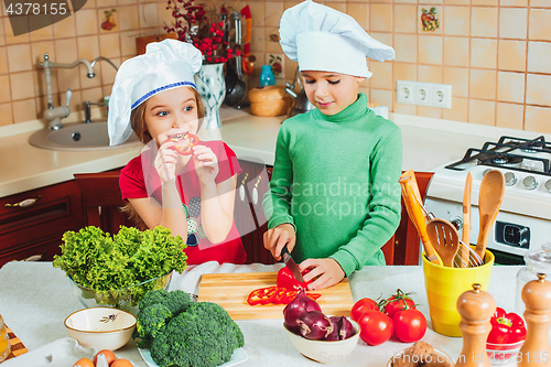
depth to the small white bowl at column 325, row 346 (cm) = 164
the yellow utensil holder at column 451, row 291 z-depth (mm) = 1709
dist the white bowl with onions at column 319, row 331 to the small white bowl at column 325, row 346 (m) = 0.03
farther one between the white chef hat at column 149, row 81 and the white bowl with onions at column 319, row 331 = white chef hat
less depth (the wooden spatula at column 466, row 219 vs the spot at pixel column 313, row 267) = wooden spatula at column 466, row 219
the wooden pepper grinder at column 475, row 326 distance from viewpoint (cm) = 147
